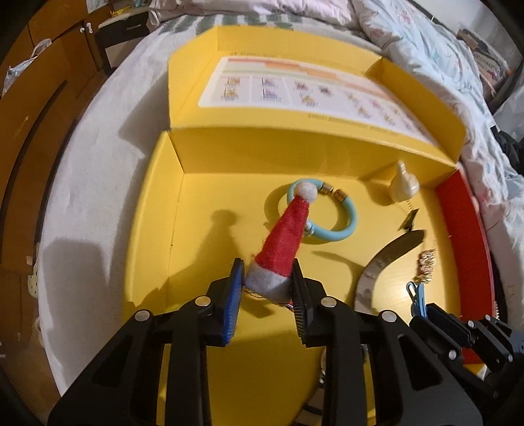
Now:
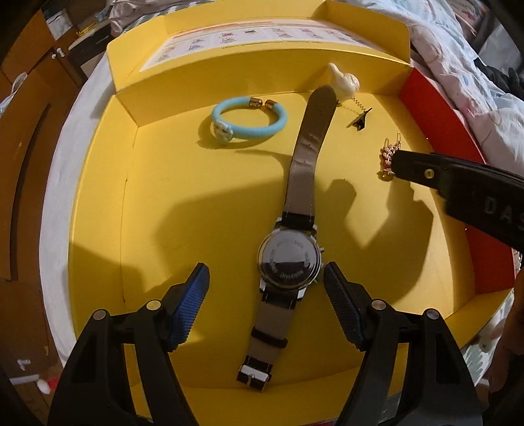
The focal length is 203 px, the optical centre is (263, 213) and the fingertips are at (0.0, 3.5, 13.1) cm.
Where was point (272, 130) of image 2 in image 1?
[346, 235]
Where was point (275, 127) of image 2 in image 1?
[349, 231]
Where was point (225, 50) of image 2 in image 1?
[312, 122]
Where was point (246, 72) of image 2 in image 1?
[324, 152]
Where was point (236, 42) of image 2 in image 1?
[319, 109]
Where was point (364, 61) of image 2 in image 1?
[425, 161]
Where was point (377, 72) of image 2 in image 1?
[429, 169]
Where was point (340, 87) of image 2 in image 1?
[404, 192]
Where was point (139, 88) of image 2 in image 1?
[201, 134]
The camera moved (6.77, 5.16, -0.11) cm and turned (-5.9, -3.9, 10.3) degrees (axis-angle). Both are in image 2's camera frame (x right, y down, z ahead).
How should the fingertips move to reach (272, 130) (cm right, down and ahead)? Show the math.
Match in image 1: (346, 235)
Lens distortion: small
Corrected for the turn = (346, 235) rotated by (5.9, 3.9, -10.3) degrees = (363, 198)
Disparity in x = 363 - 272 = 91 px
Pixels from centre = 363 - 263 = 100 px
Depth = (focal length * move right - pixels from centre * move ahead) / disparity = (203 * 6.77 - 100 * (-0.11)) / 91 = (1374.31 - (-11)) / 91 = 1385.31 / 91 = 15.2 cm
Right of the camera ≈ 0.8 cm
Down from the camera ≈ -6.6 cm
From the fingertips = (right, down, depth) - fingertips = (0.8, -6.6, 15.2) - (0.0, 3.5, 13.1) = (0.8, -10.1, 2.1) cm
Is that point where the fingertips would close? no
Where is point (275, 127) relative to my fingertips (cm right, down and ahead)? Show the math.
Match in image 1: (349, 231)
Lens distortion: small
Corrected for the turn = (349, 231) rotated by (5.9, 3.9, -10.3) degrees = (366, 193)
Disparity in x = 366 - 275 = 91 px
Pixels from centre = 366 - 263 = 103 px
Depth = (focal length * move right - pixels from centre * move ahead) / disparity = (203 * 6.77 - 103 * (-0.11)) / 91 = (1374.31 - (-11.33)) / 91 = 1385.64 / 91 = 15.2 cm
Right of the camera ≈ 1.0 cm
Down from the camera ≈ -6.9 cm
From the fingertips = (right, down, depth) - fingertips = (1.0, -6.9, 15.2) - (0.0, 3.5, 13.1) = (1.0, -10.4, 2.1) cm
Is that point where the fingertips would close? no
